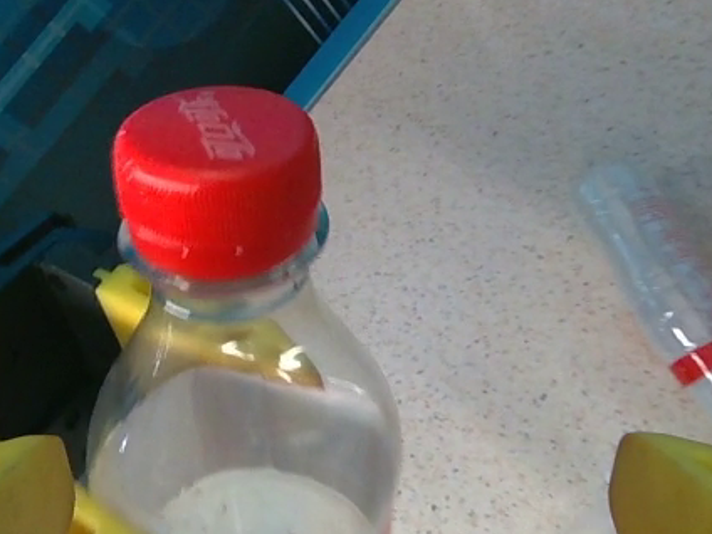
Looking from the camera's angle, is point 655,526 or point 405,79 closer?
point 655,526

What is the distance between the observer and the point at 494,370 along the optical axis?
47.7 centimetres

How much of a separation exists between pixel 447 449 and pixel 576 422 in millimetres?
90

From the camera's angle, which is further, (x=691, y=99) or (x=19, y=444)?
(x=691, y=99)

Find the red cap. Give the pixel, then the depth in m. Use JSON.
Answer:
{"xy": [217, 172], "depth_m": 0.083}

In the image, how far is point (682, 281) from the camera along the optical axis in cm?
38.7

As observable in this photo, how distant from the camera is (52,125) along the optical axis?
0.621m

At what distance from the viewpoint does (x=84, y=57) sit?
609mm

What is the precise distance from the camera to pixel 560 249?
0.490 metres

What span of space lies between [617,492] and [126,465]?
0.258 ft

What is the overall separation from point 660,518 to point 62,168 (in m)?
0.667

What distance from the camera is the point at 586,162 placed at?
0.510m

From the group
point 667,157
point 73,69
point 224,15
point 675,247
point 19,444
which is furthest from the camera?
point 224,15

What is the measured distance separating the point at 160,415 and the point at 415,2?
2.210 feet

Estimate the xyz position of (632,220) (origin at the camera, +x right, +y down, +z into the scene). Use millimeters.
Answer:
(169, -29, 408)

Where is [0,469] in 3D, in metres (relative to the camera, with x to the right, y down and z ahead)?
(-0.043, 0.024, 0.078)

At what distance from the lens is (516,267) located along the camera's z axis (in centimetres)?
50.2

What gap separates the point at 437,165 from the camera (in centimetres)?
58.4
